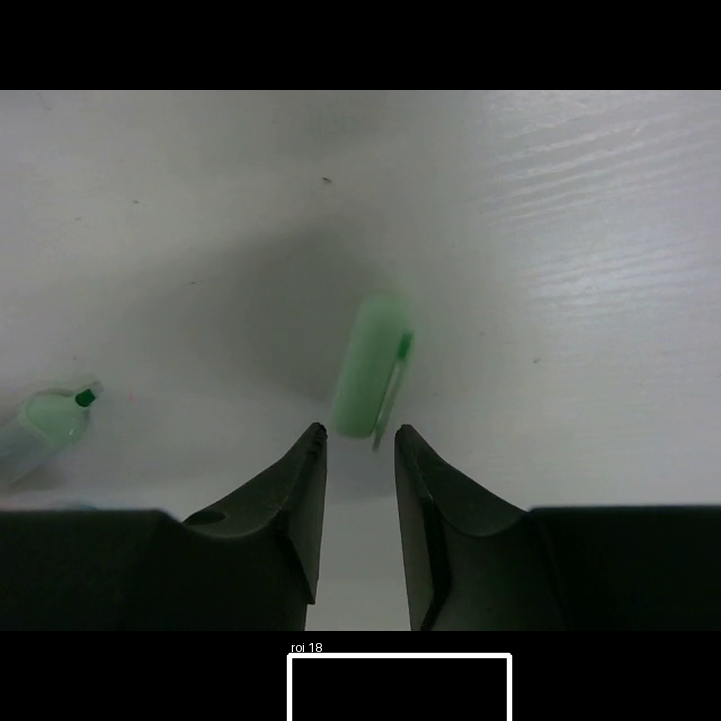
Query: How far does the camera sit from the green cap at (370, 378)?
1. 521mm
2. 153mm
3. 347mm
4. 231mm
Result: 2. 153mm
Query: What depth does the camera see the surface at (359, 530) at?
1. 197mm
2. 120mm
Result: 1. 197mm
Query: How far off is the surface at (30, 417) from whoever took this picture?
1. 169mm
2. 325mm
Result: 1. 169mm
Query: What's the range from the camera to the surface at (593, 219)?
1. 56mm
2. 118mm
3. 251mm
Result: 2. 118mm
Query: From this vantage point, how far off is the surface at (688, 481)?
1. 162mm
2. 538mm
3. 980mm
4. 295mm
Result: 1. 162mm
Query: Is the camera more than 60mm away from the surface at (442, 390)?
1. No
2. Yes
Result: 2. Yes
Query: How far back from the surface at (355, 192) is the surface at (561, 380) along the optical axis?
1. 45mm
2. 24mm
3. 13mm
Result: 2. 24mm
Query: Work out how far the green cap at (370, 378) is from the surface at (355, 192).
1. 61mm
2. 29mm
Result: 1. 61mm
